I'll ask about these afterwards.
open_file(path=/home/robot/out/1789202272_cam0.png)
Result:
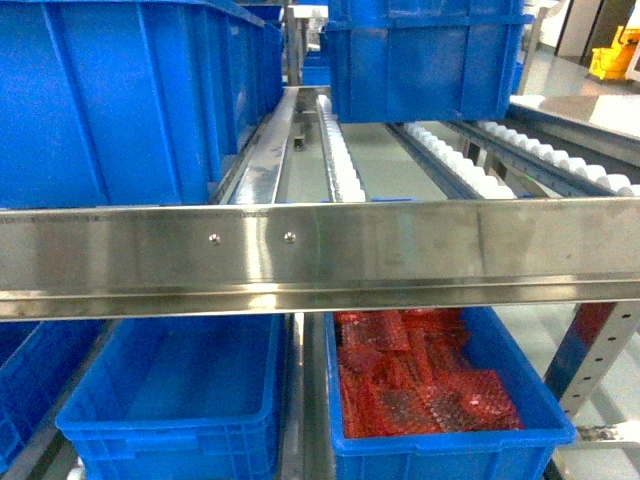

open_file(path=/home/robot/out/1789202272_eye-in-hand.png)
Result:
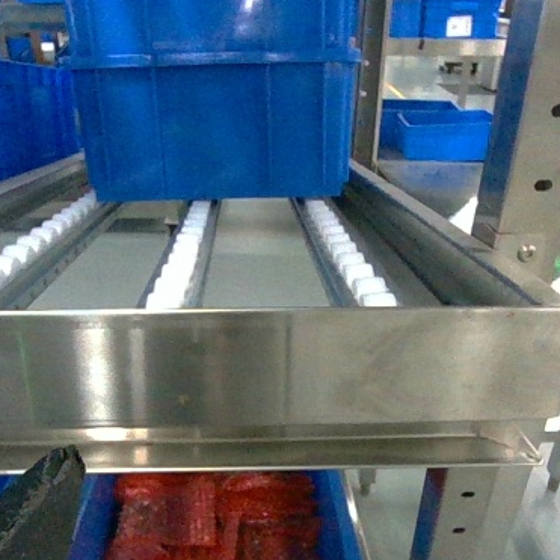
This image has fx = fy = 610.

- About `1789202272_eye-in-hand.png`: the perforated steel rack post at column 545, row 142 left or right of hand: right
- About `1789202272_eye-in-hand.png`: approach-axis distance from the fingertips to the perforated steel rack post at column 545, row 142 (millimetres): 330
